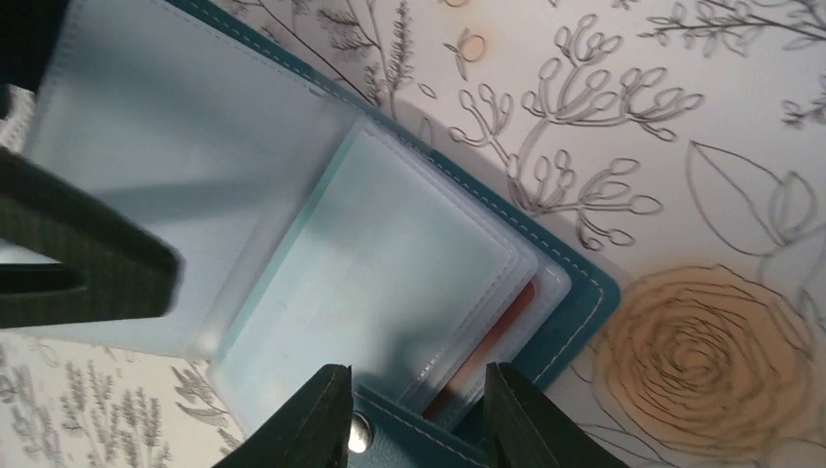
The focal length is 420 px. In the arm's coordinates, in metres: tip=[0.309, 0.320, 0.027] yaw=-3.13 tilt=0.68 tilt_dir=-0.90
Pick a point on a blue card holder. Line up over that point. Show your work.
Blue card holder: pixel (190, 124)
Going straight down, the gripper lands at: (429, 383)
Gap right in the picture ≈ -0.043 m
Gap up in the picture ≈ 0.060 m
Picture right, in the arm's axes = (cos(yaw), sin(yaw)) = (cos(-3.13), sin(-3.13)) = (-1.000, -0.012)
Picture up, in the arm's axes = (-sin(yaw), cos(yaw)) = (0.012, -1.000)
Move = gap right × picture right + gap up × picture up = -0.043 × (-1.000, -0.012) + 0.060 × (0.012, -1.000) = (0.044, -0.059) m
Target = tip + move = (0.309, 0.320) + (0.044, -0.059) = (0.353, 0.261) m
Distance to move = √(0.044² + (-0.059)²) = 0.074 m
Already lined up (within 0.02 m)? 0.074 ≥ 0.02, so no
